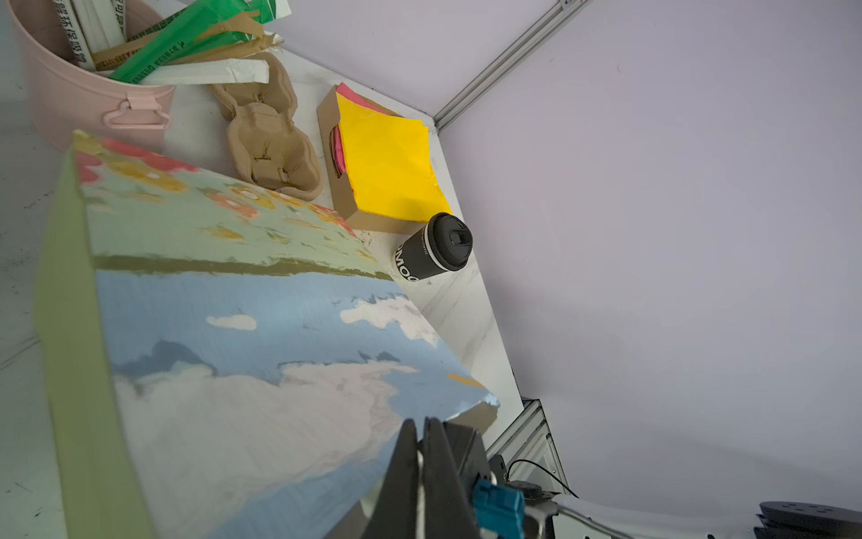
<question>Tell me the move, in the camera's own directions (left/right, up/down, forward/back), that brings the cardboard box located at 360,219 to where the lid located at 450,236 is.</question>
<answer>Right: 13.7 centimeters, down: 2.5 centimeters, back: 0.4 centimeters</answer>
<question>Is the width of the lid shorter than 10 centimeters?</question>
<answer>Yes</answer>
